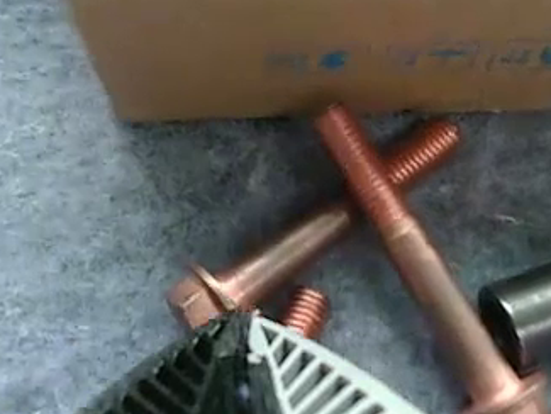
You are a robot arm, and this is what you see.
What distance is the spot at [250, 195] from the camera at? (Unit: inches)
6.7 inches
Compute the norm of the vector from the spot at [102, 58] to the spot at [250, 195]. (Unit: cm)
4.6 centimetres
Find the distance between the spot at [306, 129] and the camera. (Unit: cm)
17.6 centimetres
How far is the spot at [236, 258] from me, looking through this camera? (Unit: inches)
6.5 inches
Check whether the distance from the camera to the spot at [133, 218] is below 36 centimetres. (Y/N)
Y
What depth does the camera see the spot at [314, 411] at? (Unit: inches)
4.2 inches
